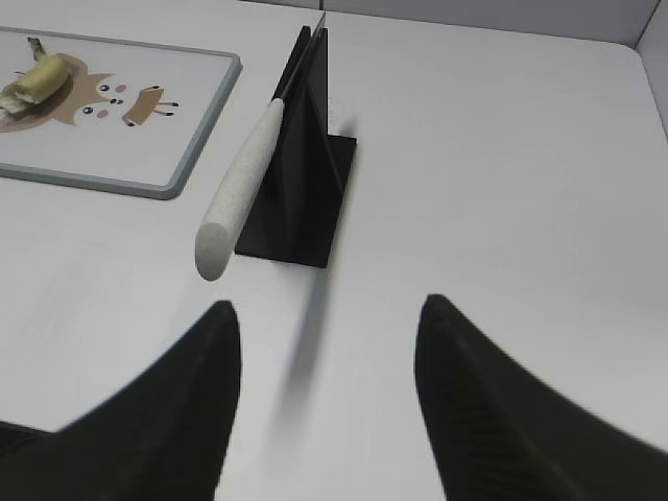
- Is the surface at (375, 106) more than 42 cm from where the picture was taken?
- yes
- How far is the knife @ (241, 180) from me, looking through this camera?
- 27.6 cm
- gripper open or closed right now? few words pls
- open, fingers apart
- The knife @ (241, 180) to the surface at (419, 208), how far?
- 21.9 cm
- Is it the surface at (419, 208) or the surface at (595, 372) that's farther from the camera?
- the surface at (419, 208)
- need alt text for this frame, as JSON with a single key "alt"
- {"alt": "Two dark gripper fingers over a white table, facing a pale-handled utensil on a black stand, with a grey-rimmed board printed with a cartoon animal at the upper left"}
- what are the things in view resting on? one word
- table
